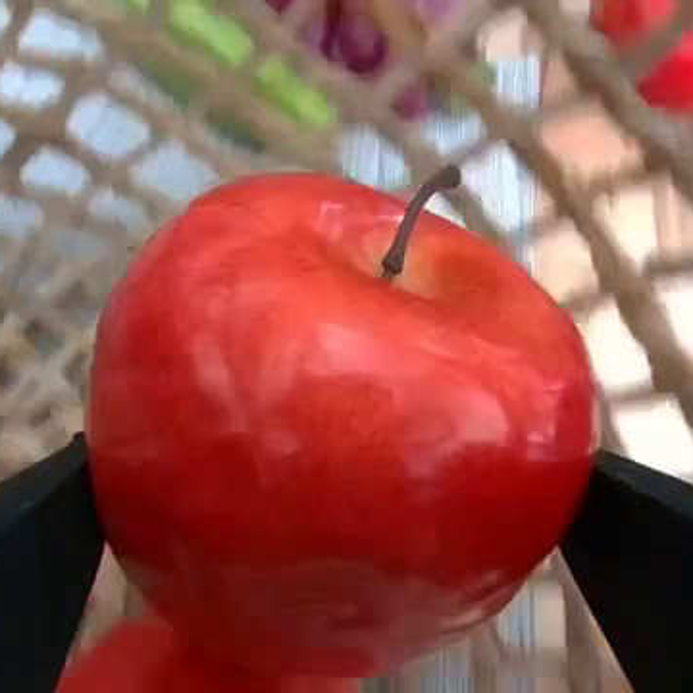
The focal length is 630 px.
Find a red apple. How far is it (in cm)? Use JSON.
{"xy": [343, 412], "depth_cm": 7.6}
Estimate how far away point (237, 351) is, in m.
0.079
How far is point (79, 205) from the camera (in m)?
0.211
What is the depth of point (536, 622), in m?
0.161
